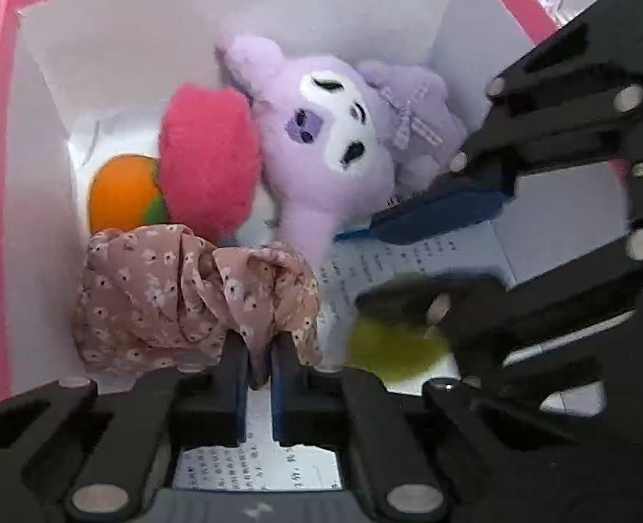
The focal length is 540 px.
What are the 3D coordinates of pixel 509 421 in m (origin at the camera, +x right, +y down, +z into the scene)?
(0.035, 0.029, 0.090)

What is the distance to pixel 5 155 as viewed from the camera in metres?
0.144

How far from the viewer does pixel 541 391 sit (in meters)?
0.108

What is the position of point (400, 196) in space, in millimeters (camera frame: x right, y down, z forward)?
(36, -29, 242)

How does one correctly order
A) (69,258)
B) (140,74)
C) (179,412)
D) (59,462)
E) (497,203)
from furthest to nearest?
(140,74) → (69,258) → (497,203) → (179,412) → (59,462)

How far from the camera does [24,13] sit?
16.8 centimetres

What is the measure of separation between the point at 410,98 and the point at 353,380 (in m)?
0.158

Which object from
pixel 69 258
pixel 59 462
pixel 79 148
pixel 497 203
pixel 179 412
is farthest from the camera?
pixel 79 148

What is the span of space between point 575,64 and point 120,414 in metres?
0.142

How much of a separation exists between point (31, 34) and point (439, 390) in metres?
0.195

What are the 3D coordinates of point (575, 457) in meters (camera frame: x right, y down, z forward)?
(0.038, 0.029, 0.070)

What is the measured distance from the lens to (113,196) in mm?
205

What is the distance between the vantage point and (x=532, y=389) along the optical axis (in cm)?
10.9

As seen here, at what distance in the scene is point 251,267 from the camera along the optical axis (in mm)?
143

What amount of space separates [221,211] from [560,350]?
0.135 meters

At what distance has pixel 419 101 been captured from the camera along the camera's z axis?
232 mm

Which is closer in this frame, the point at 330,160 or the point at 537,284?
the point at 537,284

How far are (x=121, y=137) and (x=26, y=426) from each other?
20.1 centimetres

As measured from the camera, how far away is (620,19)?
0.119 m

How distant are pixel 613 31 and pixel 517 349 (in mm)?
88

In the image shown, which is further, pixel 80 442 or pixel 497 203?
pixel 497 203

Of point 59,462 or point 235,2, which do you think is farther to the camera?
point 235,2

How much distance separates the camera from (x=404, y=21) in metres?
0.237
